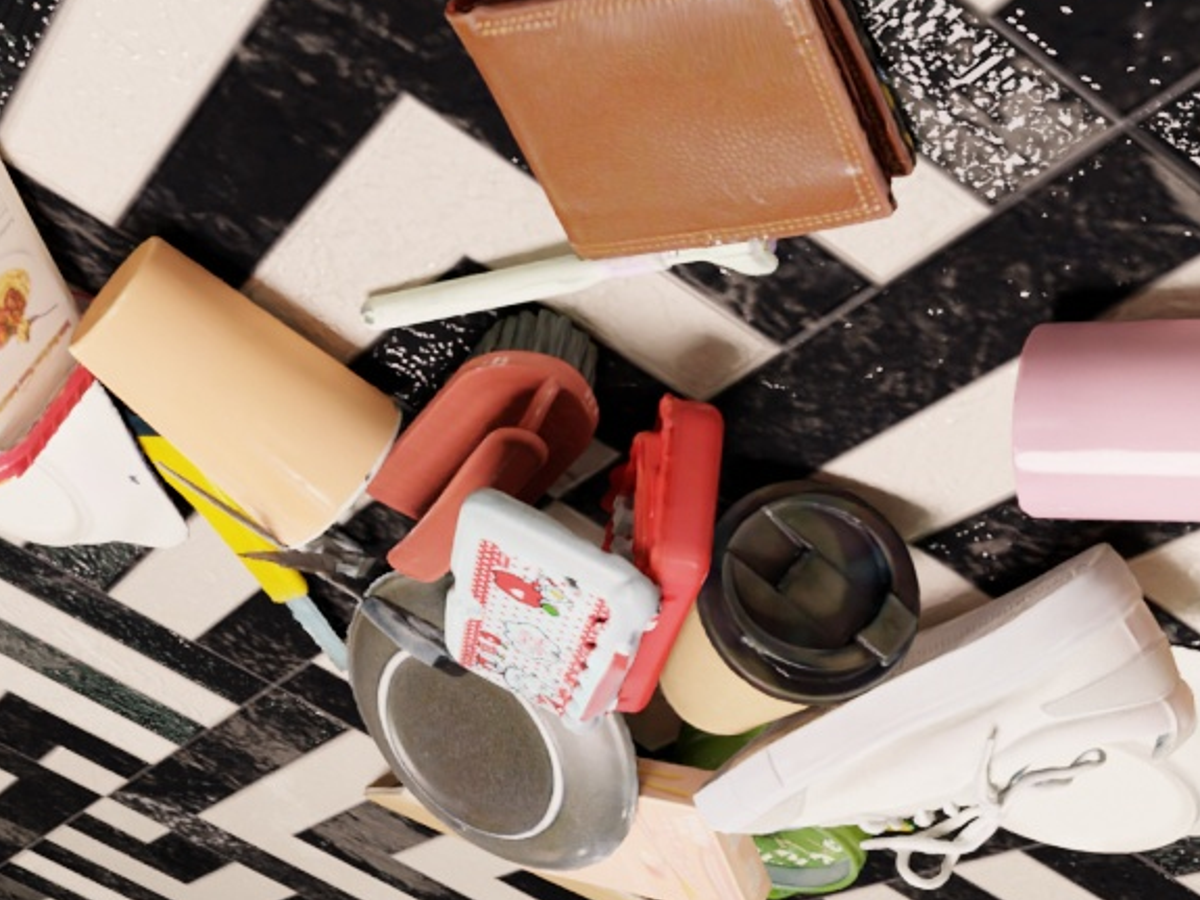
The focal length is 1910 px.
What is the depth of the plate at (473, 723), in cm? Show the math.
Opposite edges: (349, 628), (623, 841)
Actual span across the view ≈ 17.2 cm
Apparent span = √((623 - 349)² + (841 - 628)²) = 347 px
Distance from the camera = focal length × actual span / apparent span = 1910 × 17.2 / 347 = 94.7 cm
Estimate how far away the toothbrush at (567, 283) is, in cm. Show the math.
Opposite edges: (361, 309), (775, 249)
Actual span across the view ≈ 15.3 cm
Apparent span = √((775 - 361)² + (309 - 249)²) = 418 px
Distance from the camera = focal length × actual span / apparent span = 1910 × 15.3 / 418 = 69.9 cm
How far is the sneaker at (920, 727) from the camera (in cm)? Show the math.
Opposite edges: (714, 831), (1138, 585)
Actual span across the view ≈ 20.9 cm
Apparent span = √((1138 - 714)² + (831 - 585)²) = 490 px
Distance from the camera = focal length × actual span / apparent span = 1910 × 20.9 / 490 = 81.5 cm
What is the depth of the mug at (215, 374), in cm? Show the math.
Opposite edges: (104, 286), (366, 496)
Actual span across the view ≈ 13.9 cm
Apparent span = √((366 - 104)² + (496 - 286)²) = 336 px
Distance from the camera = focal length × actual span / apparent span = 1910 × 13.9 / 336 = 79.0 cm
